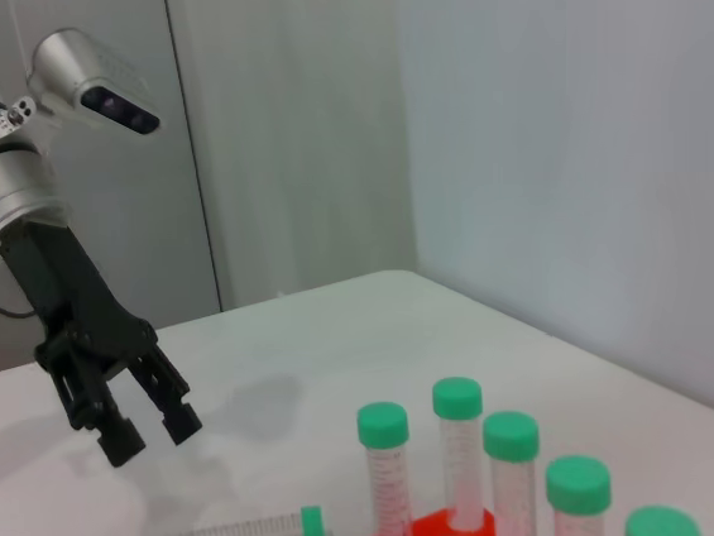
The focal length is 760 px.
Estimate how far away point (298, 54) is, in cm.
135.4
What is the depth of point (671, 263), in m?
0.567
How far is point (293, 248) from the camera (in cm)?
159.5
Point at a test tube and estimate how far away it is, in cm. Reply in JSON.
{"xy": [456, 396], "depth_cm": 32.8}
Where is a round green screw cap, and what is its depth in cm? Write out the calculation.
Position in the image: (381, 421)
Edges: (358, 425), (407, 425)
Size in pixels = 407 - 358 = 49 px
Actual size ≈ 2.0 cm
Depth = focal length * actual size / size in pixels = 760 * 2.0 / 49 = 31.0 cm
